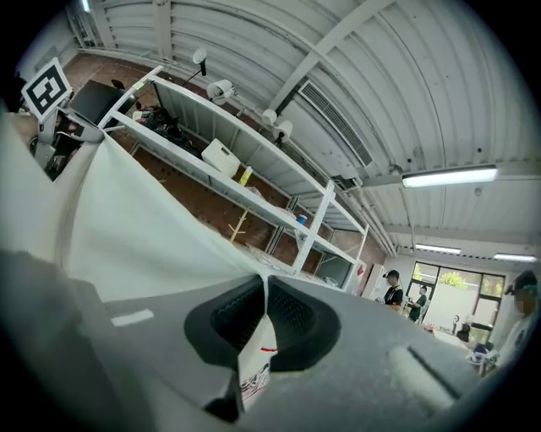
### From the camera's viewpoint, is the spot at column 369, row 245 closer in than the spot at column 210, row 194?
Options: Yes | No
No

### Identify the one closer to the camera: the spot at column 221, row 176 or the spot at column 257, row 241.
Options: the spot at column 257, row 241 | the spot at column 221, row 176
the spot at column 221, row 176

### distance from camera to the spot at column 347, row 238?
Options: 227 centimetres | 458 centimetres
227 centimetres

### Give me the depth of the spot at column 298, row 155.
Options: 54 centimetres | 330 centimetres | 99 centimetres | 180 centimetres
180 centimetres

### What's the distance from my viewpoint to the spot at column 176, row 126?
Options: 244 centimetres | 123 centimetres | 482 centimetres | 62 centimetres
62 centimetres

